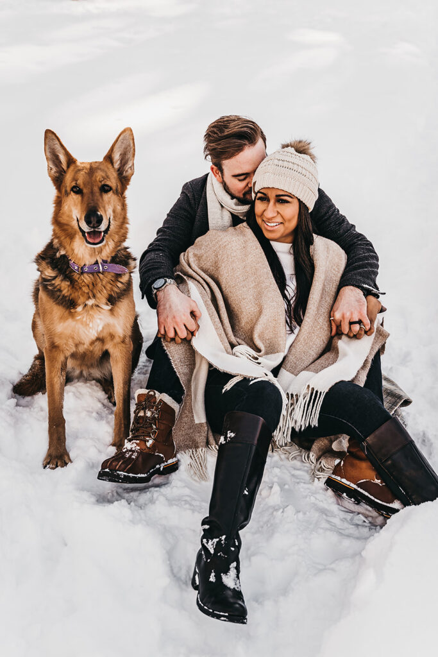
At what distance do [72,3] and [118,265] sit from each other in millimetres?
6950

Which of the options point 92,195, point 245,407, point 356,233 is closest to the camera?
point 245,407

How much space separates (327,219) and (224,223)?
1.86ft

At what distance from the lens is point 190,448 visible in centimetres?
232

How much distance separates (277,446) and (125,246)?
1.26m

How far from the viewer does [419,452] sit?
6.41 feet

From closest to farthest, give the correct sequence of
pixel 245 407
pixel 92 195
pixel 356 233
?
1. pixel 245 407
2. pixel 92 195
3. pixel 356 233

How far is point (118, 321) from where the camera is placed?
2.44 meters

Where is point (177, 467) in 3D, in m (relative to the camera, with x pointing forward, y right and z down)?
(2.34, -0.19, 0.64)

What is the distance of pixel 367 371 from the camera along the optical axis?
2369mm

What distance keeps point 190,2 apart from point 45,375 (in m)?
7.33

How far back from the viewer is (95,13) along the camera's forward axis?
7316 mm

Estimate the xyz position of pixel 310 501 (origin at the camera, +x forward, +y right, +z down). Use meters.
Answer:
(2.19, 0.39, 0.74)

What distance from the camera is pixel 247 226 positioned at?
2.56 metres

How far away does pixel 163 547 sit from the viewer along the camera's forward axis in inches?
73.4

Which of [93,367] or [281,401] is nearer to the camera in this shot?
[281,401]

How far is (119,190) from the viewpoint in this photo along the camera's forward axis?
2.52m

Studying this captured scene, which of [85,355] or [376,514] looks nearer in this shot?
[376,514]

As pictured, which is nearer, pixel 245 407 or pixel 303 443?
pixel 245 407

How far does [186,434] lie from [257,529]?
0.53 metres

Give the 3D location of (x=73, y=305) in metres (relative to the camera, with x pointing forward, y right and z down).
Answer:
(2.34, -0.67, -0.11)

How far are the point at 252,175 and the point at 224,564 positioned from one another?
1904mm

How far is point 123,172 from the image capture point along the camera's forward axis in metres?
2.56
